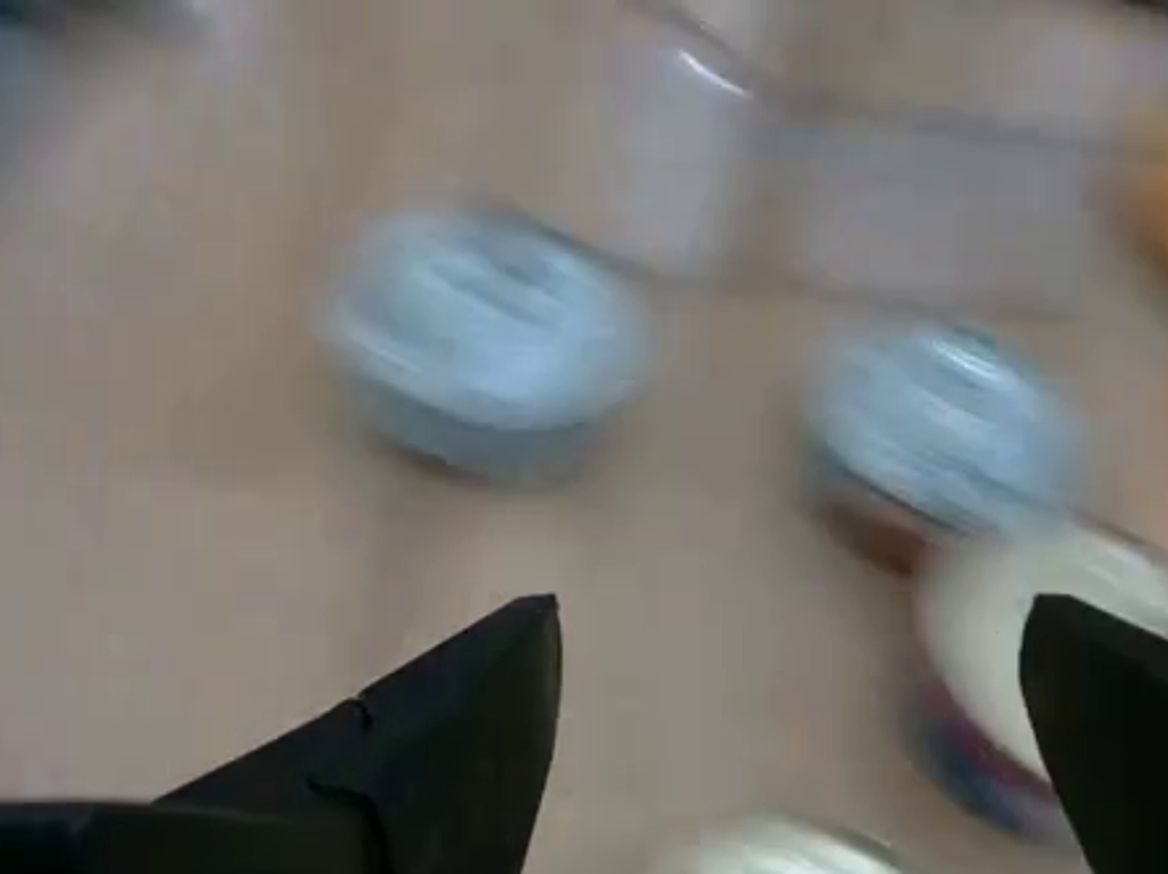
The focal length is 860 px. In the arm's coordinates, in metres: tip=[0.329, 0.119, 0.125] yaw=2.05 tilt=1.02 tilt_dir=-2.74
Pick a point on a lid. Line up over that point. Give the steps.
Lid: at (484, 315)
Spot straight below the gripper: (677, 868)
Error right in the picture ≈ -0.065 m
Error up in the picture ≈ 0.142 m
Picture right, in the arm's axes = (cos(yaw), sin(yaw)) = (cos(2.05), sin(2.05)) = (-0.461, 0.887)
Picture up, in the arm's axes = (-sin(yaw), cos(yaw)) = (-0.887, -0.461)
Move = error right × picture right + error up × picture up = -0.065 × (-0.461, 0.887) + 0.142 × (-0.887, -0.461) = (-0.096, -0.123) m
New position = tip + move = (0.329, 0.119) + (-0.096, -0.123) = (0.233, -0.004) m
Length of the move = √((-0.096)² + (-0.123)²) = 0.156 m
Lined up to begin with (within 0.02 m)? 0.156 ≥ 0.02, so no
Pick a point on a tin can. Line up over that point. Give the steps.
Tin can: at (1074, 558)
Spot straight below the gripper: (677, 868)
Error right in the picture ≈ 0.103 m
Error up in the picture ≈ 0.074 m
Picture right, in the arm's axes = (cos(yaw), sin(yaw)) = (cos(2.05), sin(2.05)) = (-0.461, 0.887)
Picture up, in the arm's axes = (-sin(yaw), cos(yaw)) = (-0.887, -0.461)
Move = error right × picture right + error up × picture up = 0.103 × (-0.461, 0.887) + 0.074 × (-0.887, -0.461) = (-0.113, 0.057) m
New position = tip + move = (0.329, 0.119) + (-0.113, 0.057) = (0.216, 0.176) m
Length of the move = √((-0.113)² + 0.057²) = 0.127 m
Lined up to begin with (within 0.02 m)? 0.127 ≥ 0.02, so no
